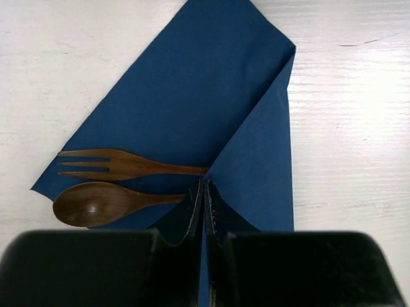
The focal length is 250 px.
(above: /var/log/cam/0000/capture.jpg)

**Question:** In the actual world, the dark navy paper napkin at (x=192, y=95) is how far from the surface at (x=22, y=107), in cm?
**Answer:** roughly 11.3cm

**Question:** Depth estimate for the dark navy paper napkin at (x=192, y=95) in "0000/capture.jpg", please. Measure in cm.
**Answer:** The dark navy paper napkin at (x=192, y=95) in "0000/capture.jpg" sits about 16.1cm away.

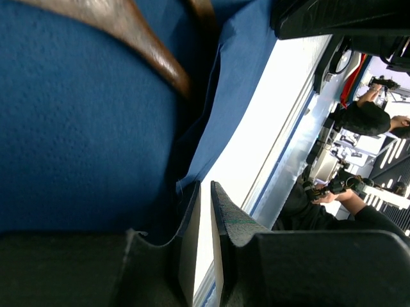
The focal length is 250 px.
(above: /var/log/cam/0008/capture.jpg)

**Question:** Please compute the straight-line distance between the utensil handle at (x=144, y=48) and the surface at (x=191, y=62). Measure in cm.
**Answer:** Straight line: 2.9cm.

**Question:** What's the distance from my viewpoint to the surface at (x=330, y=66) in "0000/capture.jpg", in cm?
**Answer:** That's 17.6cm.

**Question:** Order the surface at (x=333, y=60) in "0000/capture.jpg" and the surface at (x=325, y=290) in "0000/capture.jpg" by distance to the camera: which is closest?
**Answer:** The surface at (x=325, y=290) in "0000/capture.jpg" is nearer.

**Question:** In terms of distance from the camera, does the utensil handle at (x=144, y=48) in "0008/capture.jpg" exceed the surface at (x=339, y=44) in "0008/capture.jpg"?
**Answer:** no

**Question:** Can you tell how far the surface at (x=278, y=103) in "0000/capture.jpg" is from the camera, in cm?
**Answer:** The depth is 16.8cm.

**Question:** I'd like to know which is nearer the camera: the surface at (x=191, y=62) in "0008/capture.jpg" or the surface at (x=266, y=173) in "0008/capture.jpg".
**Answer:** Looks like the surface at (x=191, y=62) in "0008/capture.jpg".

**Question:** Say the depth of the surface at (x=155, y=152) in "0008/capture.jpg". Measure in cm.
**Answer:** 9.8cm from the camera.

